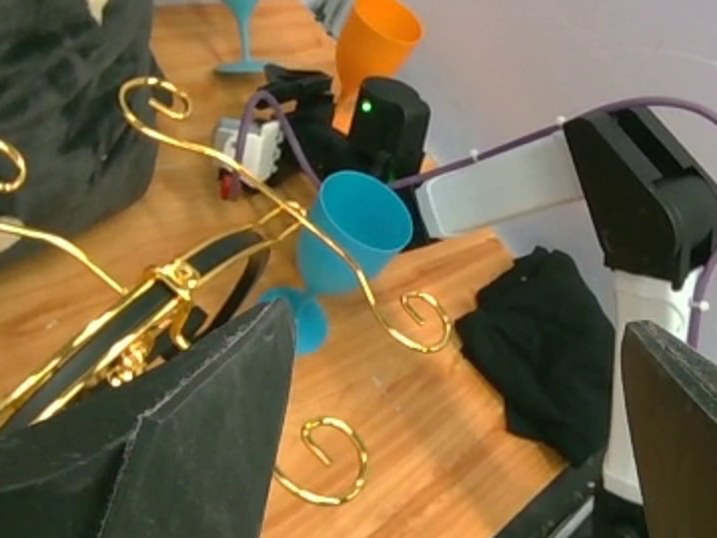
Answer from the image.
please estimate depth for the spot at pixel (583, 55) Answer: 88.0 cm.
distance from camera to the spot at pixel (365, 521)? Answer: 66.6 cm.
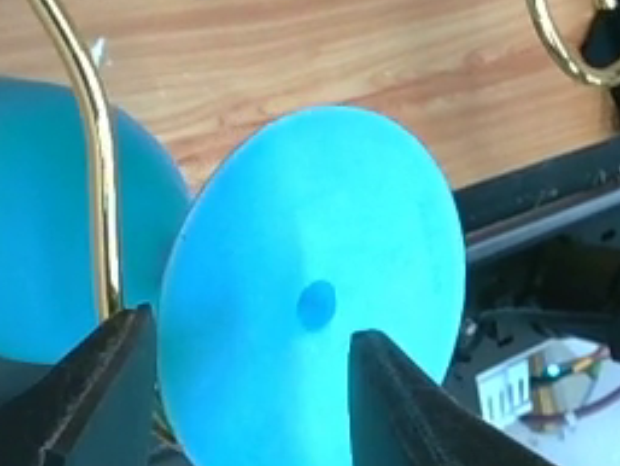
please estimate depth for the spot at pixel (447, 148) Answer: 57.1 cm.
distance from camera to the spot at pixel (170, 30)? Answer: 44.7 cm.
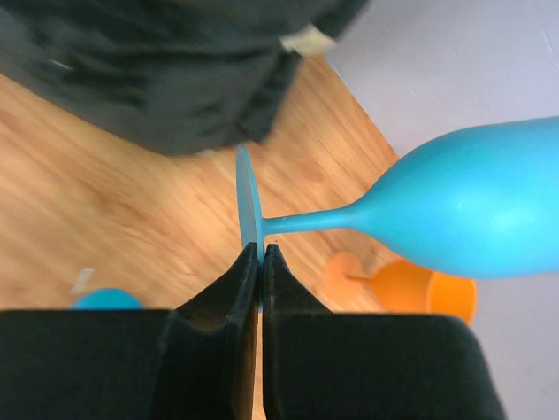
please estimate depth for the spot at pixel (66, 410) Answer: 2.8 cm.
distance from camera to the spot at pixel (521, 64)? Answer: 35.0 cm.
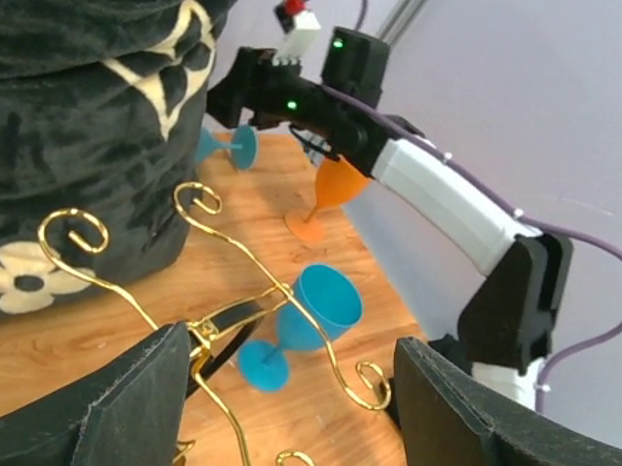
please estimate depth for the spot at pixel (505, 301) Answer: 50.9 cm.
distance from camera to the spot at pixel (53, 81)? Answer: 39.9 cm.
